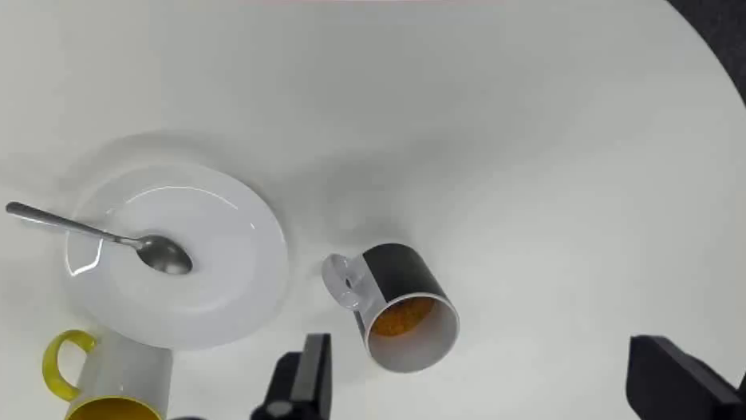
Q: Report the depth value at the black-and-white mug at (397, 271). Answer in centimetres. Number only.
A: 49.6
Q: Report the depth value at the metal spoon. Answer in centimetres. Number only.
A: 48.8
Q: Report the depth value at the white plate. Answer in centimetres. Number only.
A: 53.7
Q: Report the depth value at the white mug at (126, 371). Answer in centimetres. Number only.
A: 48.3
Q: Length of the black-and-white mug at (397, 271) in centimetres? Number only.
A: 12.8
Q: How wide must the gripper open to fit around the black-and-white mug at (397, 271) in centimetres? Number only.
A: 8.2
